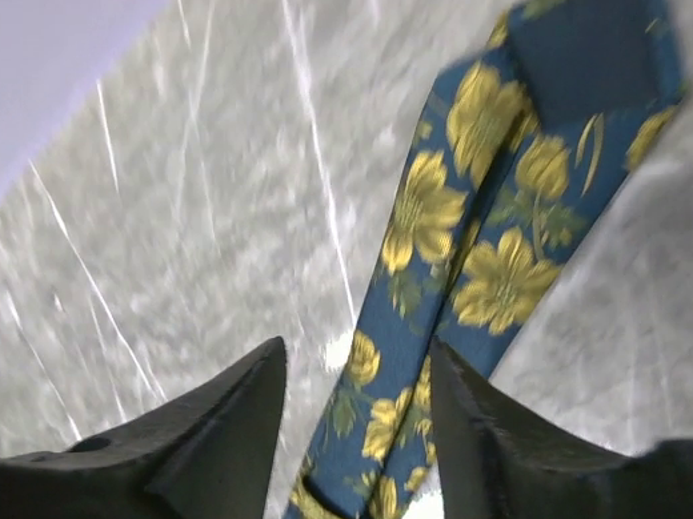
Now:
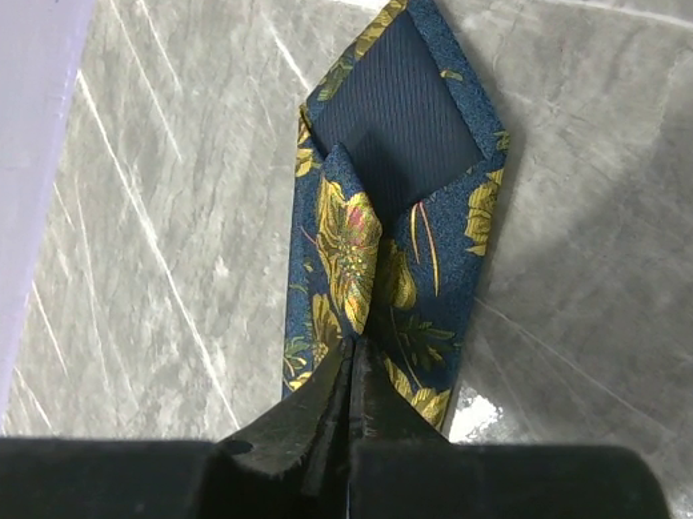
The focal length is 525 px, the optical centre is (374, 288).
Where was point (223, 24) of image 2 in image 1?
out of view
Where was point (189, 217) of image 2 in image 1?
[365, 79]
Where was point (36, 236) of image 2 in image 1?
[128, 37]
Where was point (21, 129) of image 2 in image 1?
out of view
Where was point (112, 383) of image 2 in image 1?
[186, 211]
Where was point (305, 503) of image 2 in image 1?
on the gripper
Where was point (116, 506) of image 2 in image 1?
on the gripper
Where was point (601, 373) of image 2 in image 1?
out of view
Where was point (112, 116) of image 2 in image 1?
out of view
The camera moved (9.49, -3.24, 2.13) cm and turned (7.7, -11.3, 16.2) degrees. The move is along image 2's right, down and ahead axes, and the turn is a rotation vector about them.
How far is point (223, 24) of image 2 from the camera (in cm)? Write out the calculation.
In image 1: out of view, so can't triangulate
Depth ≈ 17.9 cm
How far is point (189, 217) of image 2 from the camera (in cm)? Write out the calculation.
In image 1: (365, 79)
Lens distortion: small
Without the rotation = (365, 79) rotated by (-7.7, 11.3, -16.2) degrees = (420, 151)
Disparity in x = 420 − 189 = 231 px
Pixels from centre = 420 − 374 = 46 px
Depth = (focal length × move right − pixels from centre × move ahead) ÷ disparity = (525 × 9.49 − 46 × 2.13) ÷ 231 = (4982.25 − 97.98) ÷ 231 = 4884.27 ÷ 231 = 21.1 cm
